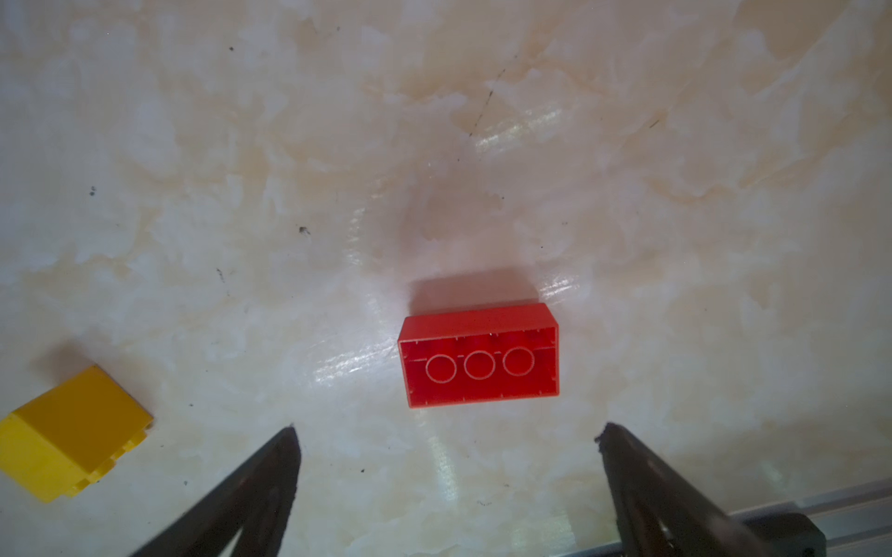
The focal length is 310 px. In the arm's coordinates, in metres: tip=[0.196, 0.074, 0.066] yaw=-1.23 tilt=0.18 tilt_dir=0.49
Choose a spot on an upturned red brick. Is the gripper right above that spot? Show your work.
Upturned red brick: at (479, 357)
Going straight down, the gripper lands at: (451, 374)
Error right in the image ≈ 0.012 m
Error up in the image ≈ 0.006 m
Image right, in the arm's axes = (cos(yaw), sin(yaw)) = (cos(-1.23), sin(-1.23)) = (0.334, -0.942)
Image up, in the arm's axes = (-sin(yaw), cos(yaw)) = (0.942, 0.334)
Move = error right × image right + error up × image up = 0.012 × (0.334, -0.942) + 0.006 × (0.942, 0.334) = (0.010, -0.009) m
New position = tip + move = (0.196, 0.074) + (0.010, -0.009) = (0.206, 0.065) m
Length of the move = √(0.010² + (-0.009)²) = 0.013 m
Lined up (within 0.02 m)? 0.013 < 0.02, so yes
